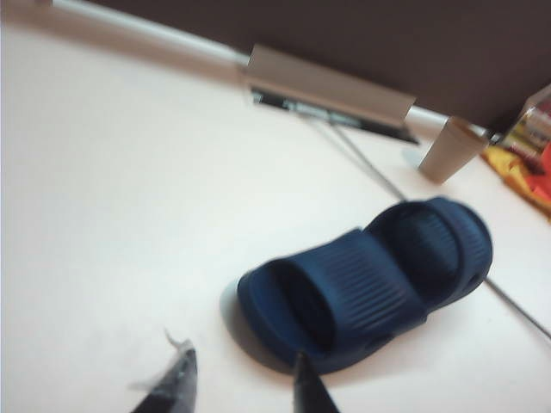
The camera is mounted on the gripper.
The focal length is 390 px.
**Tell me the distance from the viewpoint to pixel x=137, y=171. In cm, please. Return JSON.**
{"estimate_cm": 41.8}

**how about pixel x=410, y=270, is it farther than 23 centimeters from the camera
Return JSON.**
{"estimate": true}

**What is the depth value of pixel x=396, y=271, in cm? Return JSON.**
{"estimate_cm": 36.3}

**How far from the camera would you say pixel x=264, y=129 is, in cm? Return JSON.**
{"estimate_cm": 59.0}

